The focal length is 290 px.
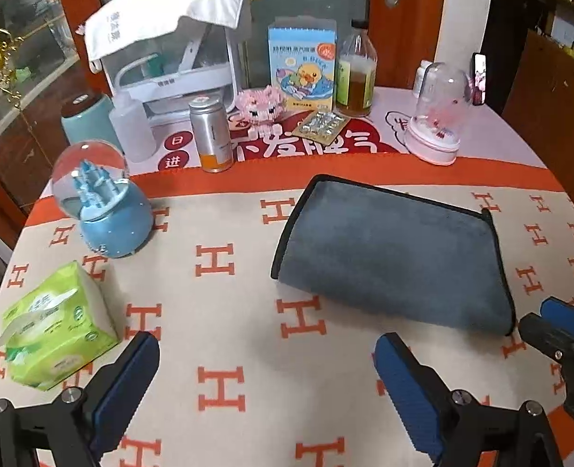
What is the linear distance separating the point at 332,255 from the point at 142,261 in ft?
0.769

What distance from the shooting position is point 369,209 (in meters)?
0.372

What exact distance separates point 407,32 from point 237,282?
714 millimetres

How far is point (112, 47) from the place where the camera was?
35.8 centimetres

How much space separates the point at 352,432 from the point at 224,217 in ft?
0.976

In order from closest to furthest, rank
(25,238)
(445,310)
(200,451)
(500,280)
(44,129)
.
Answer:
(200,451) < (445,310) < (500,280) < (25,238) < (44,129)

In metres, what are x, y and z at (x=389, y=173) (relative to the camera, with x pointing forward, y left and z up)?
(0.436, -0.163, 0.096)

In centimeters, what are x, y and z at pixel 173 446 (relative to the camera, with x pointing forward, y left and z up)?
(20.5, 10.5, -20.1)

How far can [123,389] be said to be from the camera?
70 millimetres

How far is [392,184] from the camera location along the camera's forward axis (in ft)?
1.381

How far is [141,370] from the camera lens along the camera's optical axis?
8.6 cm

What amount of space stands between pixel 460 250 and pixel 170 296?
367 millimetres

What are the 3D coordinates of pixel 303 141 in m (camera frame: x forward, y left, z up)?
(0.488, -0.029, 0.161)

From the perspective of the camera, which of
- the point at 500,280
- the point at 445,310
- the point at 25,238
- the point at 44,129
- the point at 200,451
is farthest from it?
the point at 44,129

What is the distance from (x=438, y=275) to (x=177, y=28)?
21.93 inches

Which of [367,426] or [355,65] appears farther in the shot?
[355,65]

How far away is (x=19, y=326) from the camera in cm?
19.6

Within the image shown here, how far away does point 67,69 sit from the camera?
1225 mm

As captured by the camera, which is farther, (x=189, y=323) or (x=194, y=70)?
(x=194, y=70)

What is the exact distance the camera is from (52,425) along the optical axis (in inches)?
1.74

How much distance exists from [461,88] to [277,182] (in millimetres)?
343

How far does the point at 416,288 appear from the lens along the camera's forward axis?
0.960 feet

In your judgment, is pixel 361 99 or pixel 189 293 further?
pixel 361 99
